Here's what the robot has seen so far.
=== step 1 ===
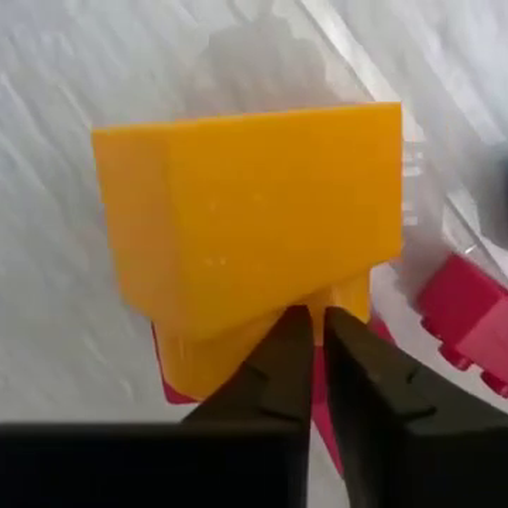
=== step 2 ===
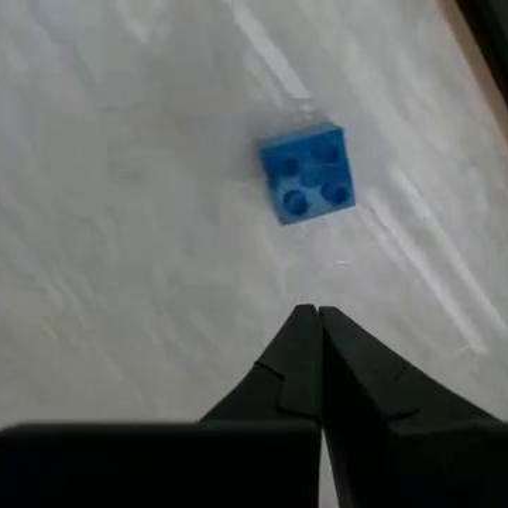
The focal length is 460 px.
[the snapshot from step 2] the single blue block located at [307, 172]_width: 0.034 m.
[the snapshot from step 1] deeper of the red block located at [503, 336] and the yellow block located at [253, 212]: The red block.
